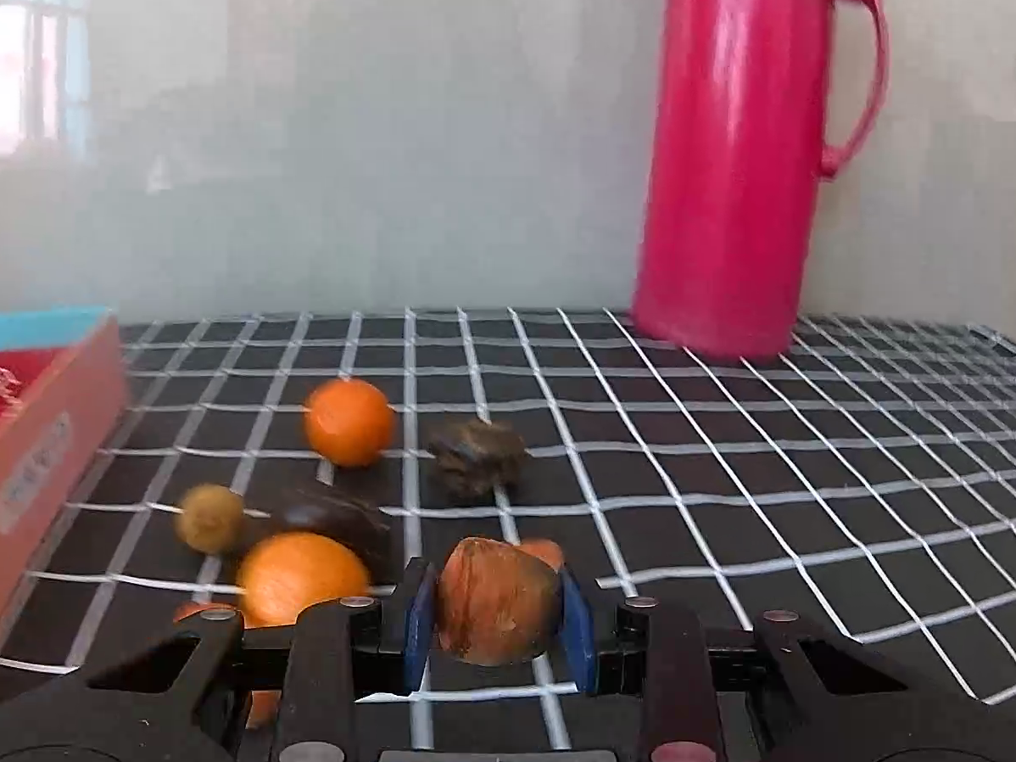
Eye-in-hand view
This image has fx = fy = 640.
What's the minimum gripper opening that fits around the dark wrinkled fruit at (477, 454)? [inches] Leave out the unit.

1.5

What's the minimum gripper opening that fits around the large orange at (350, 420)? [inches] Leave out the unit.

1.6

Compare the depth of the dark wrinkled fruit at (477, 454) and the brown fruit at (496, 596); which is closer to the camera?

brown fruit

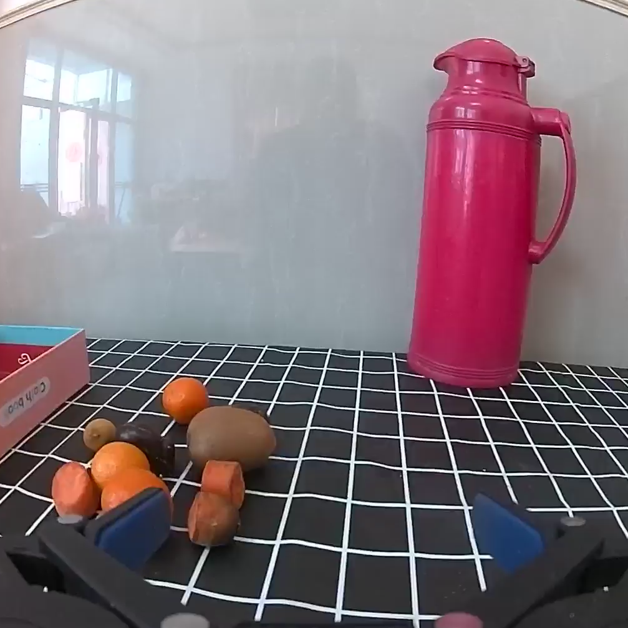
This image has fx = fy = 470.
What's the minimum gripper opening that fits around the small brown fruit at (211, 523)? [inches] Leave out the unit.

1.1

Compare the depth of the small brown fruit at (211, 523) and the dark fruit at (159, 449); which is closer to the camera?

small brown fruit

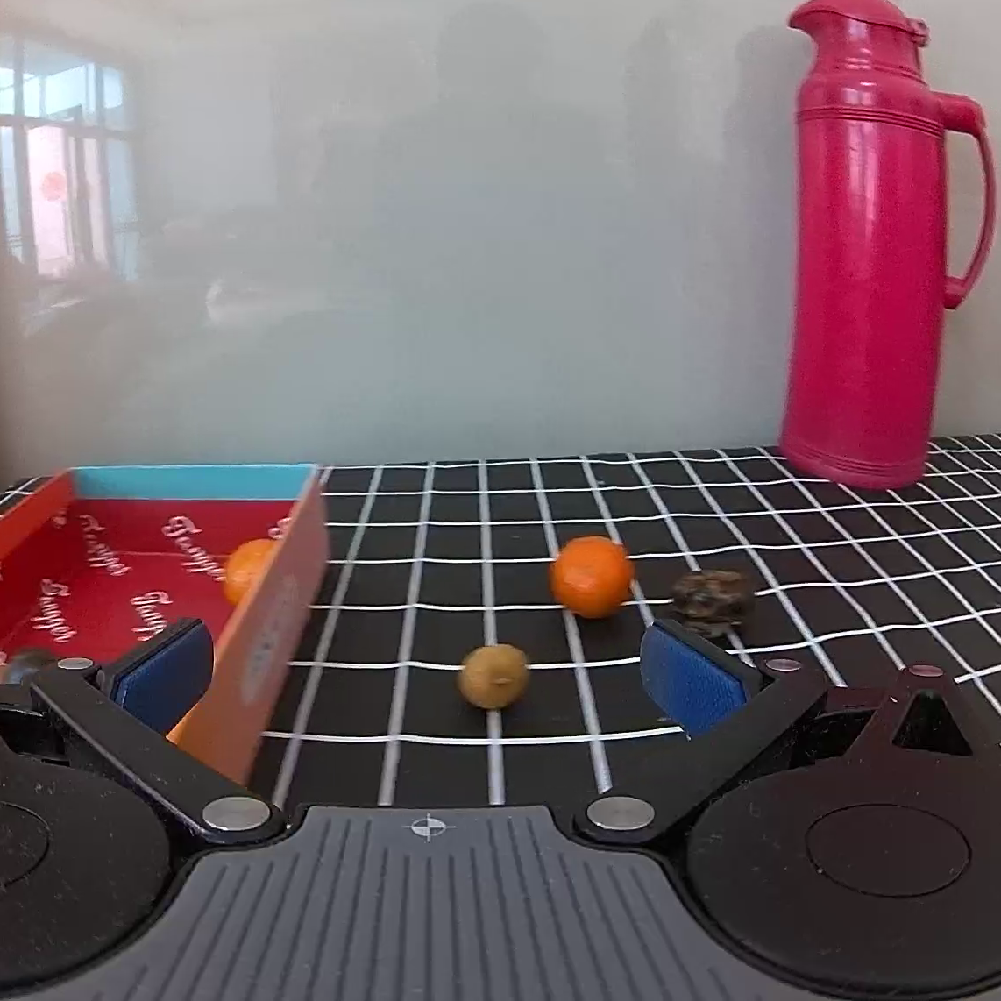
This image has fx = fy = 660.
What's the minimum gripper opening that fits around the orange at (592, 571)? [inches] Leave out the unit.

1.6

